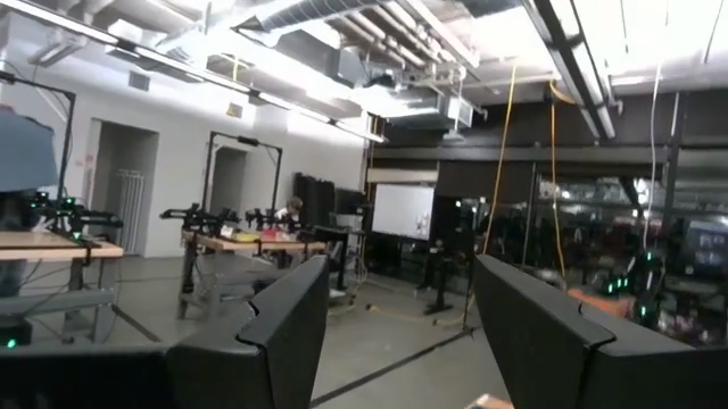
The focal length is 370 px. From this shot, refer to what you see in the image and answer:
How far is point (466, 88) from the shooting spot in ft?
16.545

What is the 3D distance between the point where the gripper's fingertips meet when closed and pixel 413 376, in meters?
3.086

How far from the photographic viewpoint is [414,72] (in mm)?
4572

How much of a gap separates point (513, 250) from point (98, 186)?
617.8cm

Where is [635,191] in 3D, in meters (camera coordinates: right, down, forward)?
(3.171, -0.196, 4.322)

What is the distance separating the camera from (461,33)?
157.41 inches

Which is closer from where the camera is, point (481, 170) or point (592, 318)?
point (592, 318)

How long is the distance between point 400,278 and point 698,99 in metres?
4.475

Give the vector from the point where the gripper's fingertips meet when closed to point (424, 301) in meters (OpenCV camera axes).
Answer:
(0.786, 1.290, 5.029)

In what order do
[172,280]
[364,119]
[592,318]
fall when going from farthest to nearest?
[364,119], [172,280], [592,318]

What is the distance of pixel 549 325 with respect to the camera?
0.069 metres

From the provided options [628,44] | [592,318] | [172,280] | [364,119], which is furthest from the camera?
[364,119]

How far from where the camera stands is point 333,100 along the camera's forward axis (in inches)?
234.87

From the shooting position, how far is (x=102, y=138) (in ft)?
18.445

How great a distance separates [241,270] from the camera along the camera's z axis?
360.8 centimetres

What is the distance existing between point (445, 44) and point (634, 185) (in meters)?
2.810

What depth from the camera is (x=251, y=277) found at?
3510mm

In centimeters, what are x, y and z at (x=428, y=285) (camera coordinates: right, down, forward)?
(93.8, 120.9, 571.9)

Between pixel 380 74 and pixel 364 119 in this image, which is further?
pixel 364 119

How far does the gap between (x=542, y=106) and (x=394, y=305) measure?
338.1 cm

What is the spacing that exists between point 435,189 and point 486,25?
7.982 ft

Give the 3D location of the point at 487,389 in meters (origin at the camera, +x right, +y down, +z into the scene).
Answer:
(0.915, 1.388, 2.798)

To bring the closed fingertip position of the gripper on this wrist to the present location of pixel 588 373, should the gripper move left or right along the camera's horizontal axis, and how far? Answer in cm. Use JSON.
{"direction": "right", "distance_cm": 2.6}

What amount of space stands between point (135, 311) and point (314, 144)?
357.4cm

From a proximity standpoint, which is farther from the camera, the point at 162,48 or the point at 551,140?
the point at 551,140

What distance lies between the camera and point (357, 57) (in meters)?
4.440

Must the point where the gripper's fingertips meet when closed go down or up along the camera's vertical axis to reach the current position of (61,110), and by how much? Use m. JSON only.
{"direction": "up", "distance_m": 0.758}
